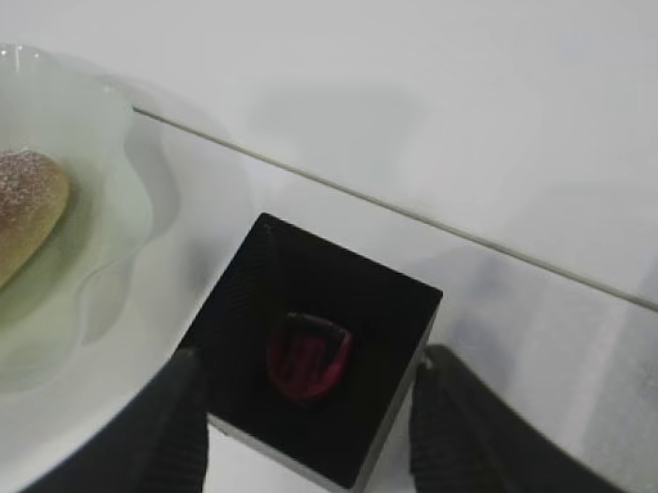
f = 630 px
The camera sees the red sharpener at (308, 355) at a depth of 30 cm.
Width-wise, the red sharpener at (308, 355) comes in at 4 cm.
